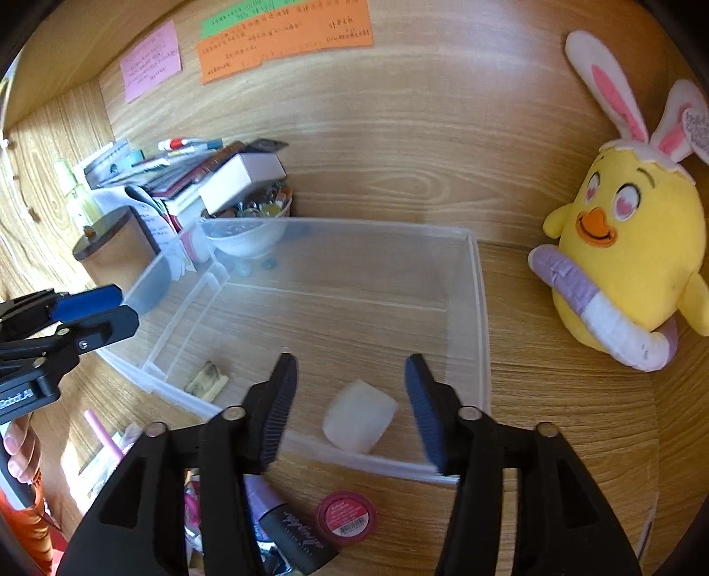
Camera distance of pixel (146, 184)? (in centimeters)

20.7 cm.

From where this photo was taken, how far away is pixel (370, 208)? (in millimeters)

Estimated at 302 mm.

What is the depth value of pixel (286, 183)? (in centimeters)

Looks like 30.4 cm.

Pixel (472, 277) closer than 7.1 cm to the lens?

no

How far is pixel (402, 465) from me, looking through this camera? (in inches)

Roughly 3.4 in from the viewpoint.

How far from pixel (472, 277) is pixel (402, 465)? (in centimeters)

It comes to 11.2 cm.

